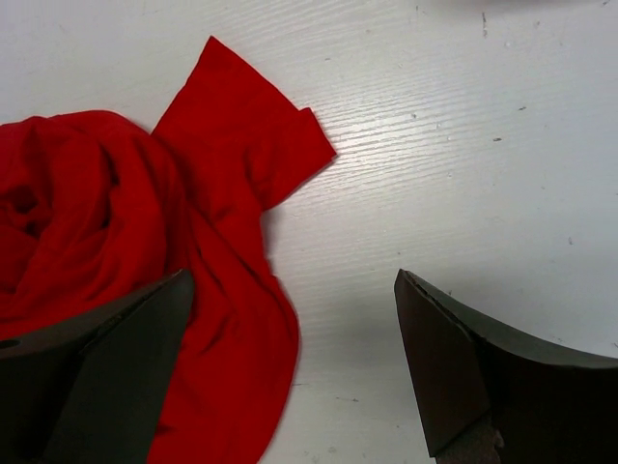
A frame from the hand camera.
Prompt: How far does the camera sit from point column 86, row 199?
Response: Looks like 247 mm.

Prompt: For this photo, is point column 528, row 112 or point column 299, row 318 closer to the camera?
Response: It's point column 528, row 112.

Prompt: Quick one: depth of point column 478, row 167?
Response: Looks like 230 mm.

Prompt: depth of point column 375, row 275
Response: I'd estimate 251 mm.

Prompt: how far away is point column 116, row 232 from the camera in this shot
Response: Approximately 226 mm.

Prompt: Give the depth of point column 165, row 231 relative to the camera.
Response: I'd estimate 230 mm.

